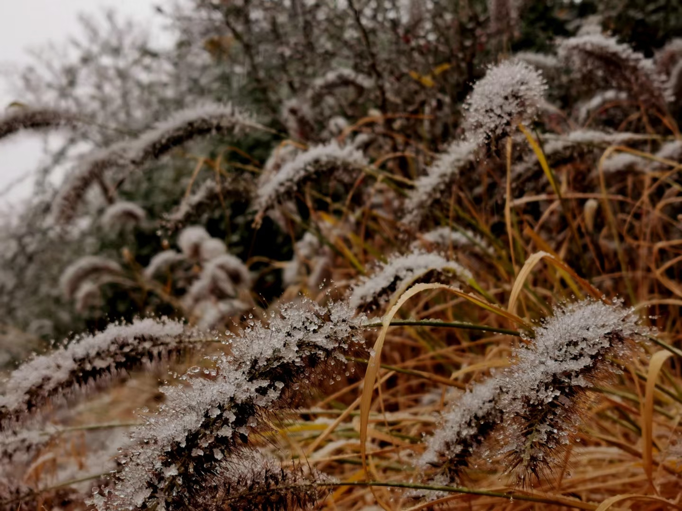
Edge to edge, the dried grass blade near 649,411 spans 0.5cm.
